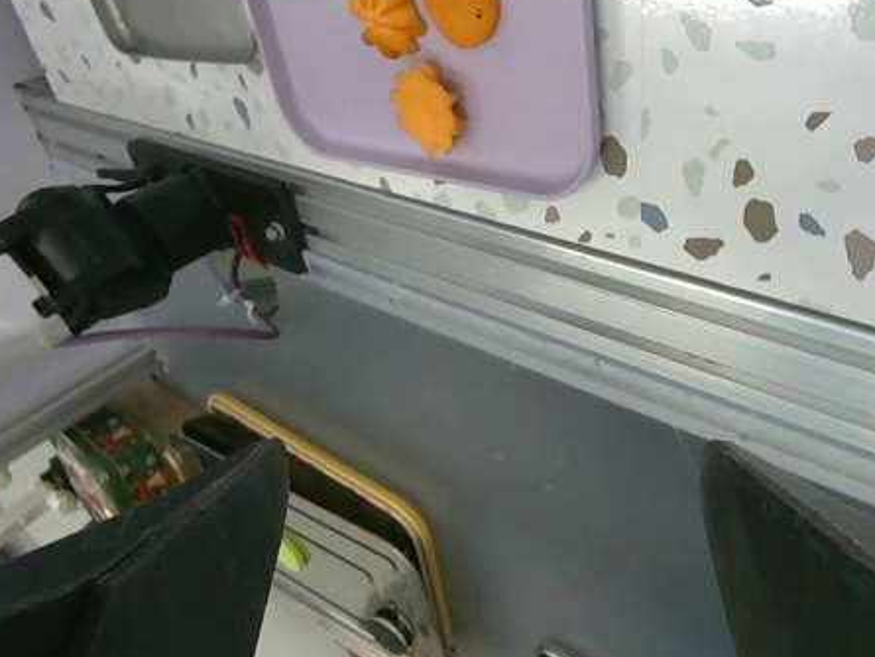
Determine whether the gripper is lined up with the tray near (525, 85) to a tolerance of 0.03 meters. Answer in JSON.
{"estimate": false}
Given the gripper's current pointing direction, how far ahead of the fingertips is the tray near (525, 85)? Measure in metres. Roughly is fine. Answer in JSON.
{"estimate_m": 0.24}
